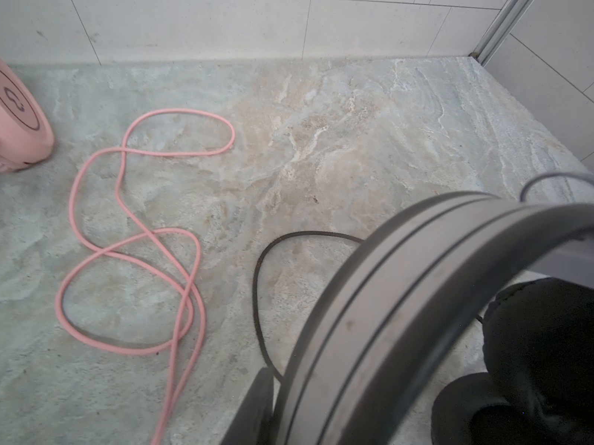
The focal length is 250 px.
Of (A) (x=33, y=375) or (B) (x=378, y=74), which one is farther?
(B) (x=378, y=74)

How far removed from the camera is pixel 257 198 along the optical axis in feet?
0.967

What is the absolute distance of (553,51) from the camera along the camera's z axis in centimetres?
52.1

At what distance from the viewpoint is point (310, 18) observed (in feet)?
1.477

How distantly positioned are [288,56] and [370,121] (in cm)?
21.1

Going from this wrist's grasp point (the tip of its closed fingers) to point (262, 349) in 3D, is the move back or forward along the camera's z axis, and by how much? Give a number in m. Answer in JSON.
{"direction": "forward", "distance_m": 0.123}

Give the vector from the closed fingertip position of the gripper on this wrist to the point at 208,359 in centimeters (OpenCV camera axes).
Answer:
(-7.4, 5.3, 11.3)

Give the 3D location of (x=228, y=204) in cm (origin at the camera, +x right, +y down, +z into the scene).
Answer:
(-7.8, -1.8, 28.5)

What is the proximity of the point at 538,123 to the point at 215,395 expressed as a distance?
0.687 metres

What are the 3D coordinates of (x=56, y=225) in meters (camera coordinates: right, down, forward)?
(-0.231, 0.003, 0.240)

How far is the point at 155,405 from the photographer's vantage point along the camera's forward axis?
183mm

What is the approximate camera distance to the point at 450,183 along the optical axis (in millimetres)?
365

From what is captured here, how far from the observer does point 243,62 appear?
0.429 meters

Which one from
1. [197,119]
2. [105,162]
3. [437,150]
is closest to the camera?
[105,162]

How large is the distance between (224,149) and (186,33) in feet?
0.727

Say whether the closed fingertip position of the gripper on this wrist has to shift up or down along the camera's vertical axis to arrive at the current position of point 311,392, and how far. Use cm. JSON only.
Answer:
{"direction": "up", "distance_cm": 2.0}

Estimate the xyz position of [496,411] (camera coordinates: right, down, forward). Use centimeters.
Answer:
(12.9, 11.4, 15.4)

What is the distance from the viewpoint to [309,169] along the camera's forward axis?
1.088ft

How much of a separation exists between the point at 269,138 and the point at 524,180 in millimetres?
406

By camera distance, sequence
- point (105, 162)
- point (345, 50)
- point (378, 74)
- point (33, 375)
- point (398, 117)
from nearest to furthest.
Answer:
point (33, 375), point (105, 162), point (398, 117), point (378, 74), point (345, 50)

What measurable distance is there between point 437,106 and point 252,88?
0.332m

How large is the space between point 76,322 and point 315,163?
11.38 inches

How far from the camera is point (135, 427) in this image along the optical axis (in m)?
0.175

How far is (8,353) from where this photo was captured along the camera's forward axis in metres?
0.185

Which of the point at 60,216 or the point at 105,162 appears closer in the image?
the point at 60,216

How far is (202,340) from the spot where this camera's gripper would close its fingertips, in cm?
14.7
